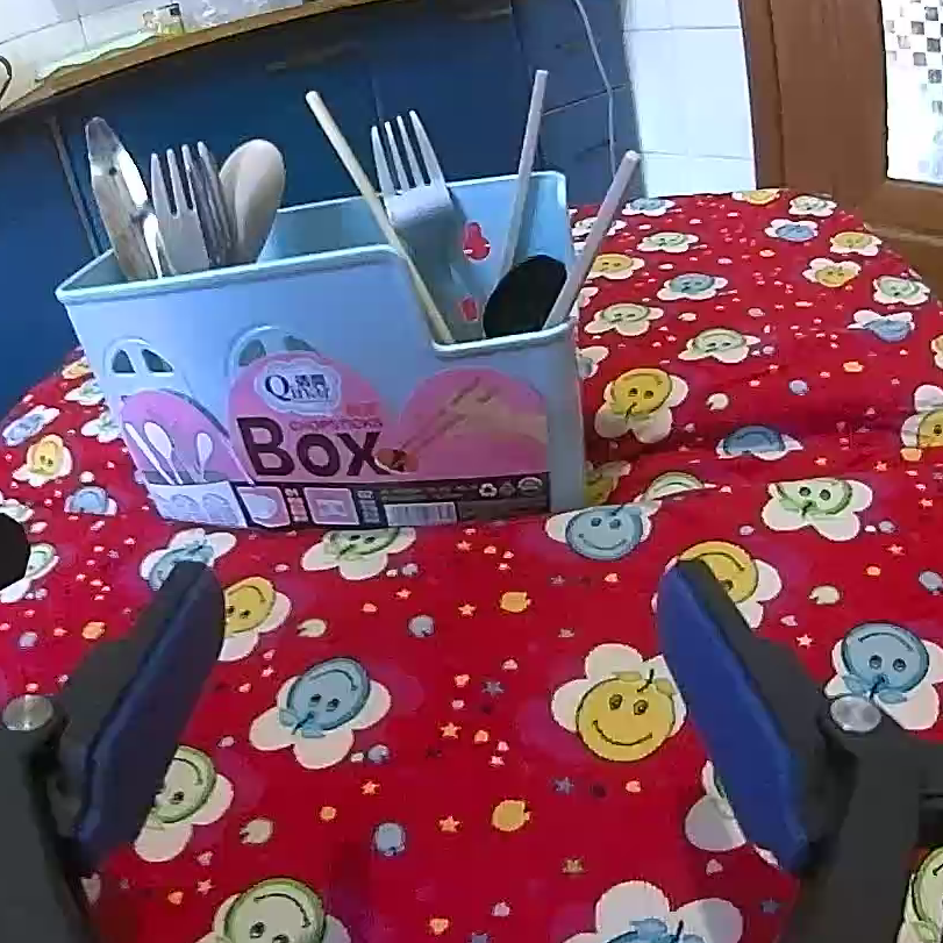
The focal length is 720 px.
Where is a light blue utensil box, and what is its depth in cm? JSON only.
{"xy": [290, 387], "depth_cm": 23.8}
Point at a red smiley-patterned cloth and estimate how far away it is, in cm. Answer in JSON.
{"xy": [437, 801], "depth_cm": 15.9}
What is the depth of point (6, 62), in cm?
92.9
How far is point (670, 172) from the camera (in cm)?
156.6
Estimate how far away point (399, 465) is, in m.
0.25
